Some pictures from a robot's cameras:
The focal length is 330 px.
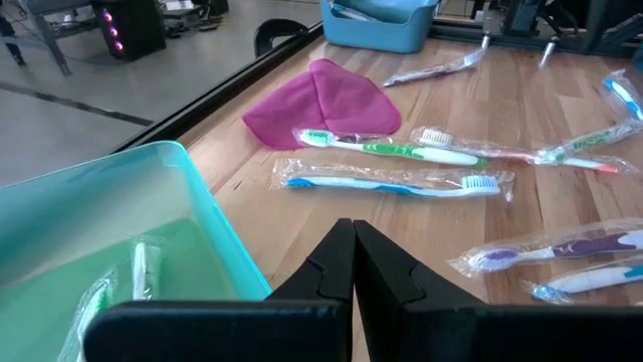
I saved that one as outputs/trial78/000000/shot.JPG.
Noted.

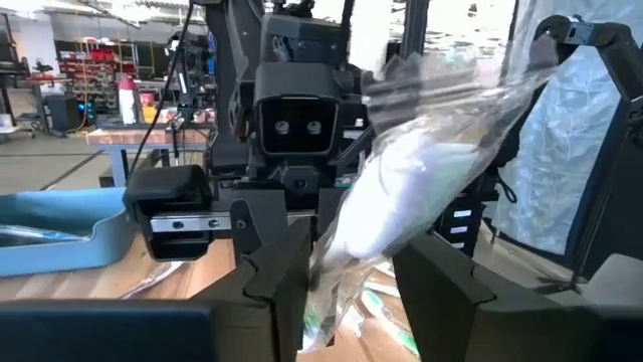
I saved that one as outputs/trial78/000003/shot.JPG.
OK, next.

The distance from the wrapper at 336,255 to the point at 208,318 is 5.5 centimetres.
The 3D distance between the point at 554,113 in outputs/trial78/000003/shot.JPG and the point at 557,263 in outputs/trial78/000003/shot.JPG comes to 93.7 centimetres.
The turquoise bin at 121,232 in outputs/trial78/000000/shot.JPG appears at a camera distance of 24.8 centimetres.
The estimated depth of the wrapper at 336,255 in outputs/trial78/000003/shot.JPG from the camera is 8.7 centimetres.
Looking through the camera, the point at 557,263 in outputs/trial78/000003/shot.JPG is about 204.1 centimetres away.
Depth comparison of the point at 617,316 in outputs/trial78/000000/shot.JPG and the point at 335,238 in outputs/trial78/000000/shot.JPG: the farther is the point at 335,238 in outputs/trial78/000000/shot.JPG.
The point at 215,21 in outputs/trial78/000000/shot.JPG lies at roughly 427.2 centimetres from the camera.
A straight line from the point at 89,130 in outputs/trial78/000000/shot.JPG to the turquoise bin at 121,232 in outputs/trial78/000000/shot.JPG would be 245.2 centimetres long.
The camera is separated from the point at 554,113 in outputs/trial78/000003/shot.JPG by 189.6 centimetres.
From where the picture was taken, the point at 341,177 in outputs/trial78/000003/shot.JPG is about 20.8 centimetres away.
